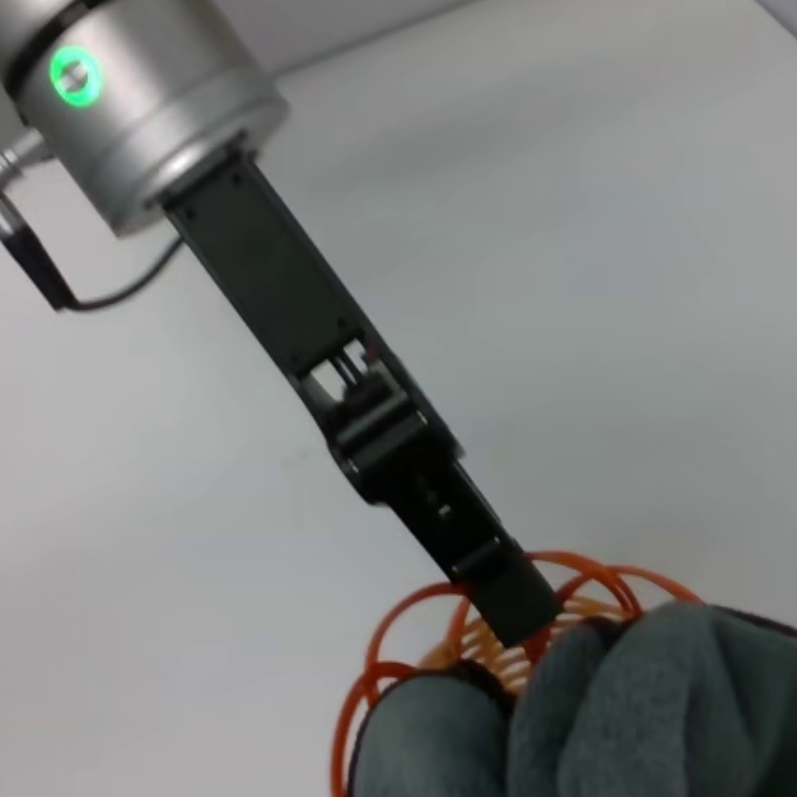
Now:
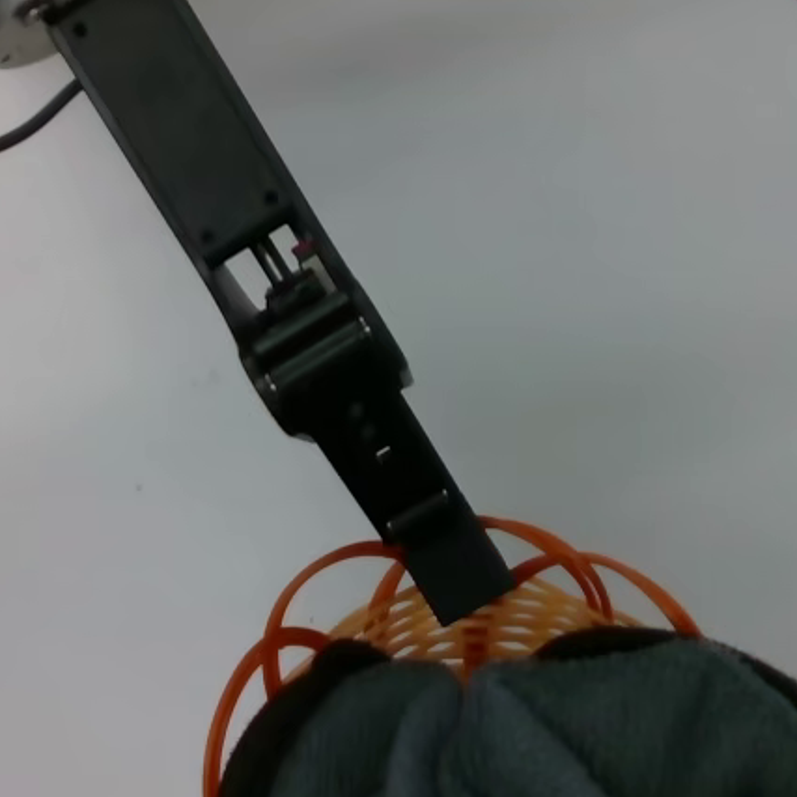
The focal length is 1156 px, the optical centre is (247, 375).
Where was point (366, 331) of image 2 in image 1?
[424, 421]
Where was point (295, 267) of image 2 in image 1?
[365, 370]
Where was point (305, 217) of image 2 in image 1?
[369, 334]
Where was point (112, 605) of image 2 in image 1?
[223, 651]
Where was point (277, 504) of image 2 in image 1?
[360, 552]
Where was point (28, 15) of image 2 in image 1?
[153, 206]
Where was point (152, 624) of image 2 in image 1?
[259, 666]
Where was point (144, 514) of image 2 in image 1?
[244, 569]
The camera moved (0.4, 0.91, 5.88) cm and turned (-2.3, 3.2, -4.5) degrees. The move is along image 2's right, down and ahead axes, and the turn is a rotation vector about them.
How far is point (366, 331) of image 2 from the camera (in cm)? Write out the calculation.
Match in image 1: (424, 421)
Lens distortion: small
Corrected for the turn = (424, 421) rotated by (2.3, -3.2, 4.5) degrees = (356, 386)
Shift in y = 386 - 331 = 55 px
Pixels from centre = 386 - 375 = 11 px
Depth = (focal length × move down - pixels from centre × move ahead) / shift = (1156 × 0.91 - 11 × 5.88) / 55 = (1051.96 - 64.68) / 55 = 987.28 / 55 = 18.0 cm
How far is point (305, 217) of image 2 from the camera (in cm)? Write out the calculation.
Match in image 1: (369, 334)
Lens distortion: small
Corrected for the turn = (369, 334) rotated by (2.3, -3.2, 4.5) degrees = (309, 295)
Shift in y = 295 - 217 = 78 px
Pixels from centre = 295 - 375 = -80 px
Depth = (focal length × move down - pixels from centre × move ahead) / shift = (1156 × 0.91 - (-80) × 5.88) / 78 = (1051.96 - (-470.4)) / 78 = 1522.36 / 78 = 19.5 cm
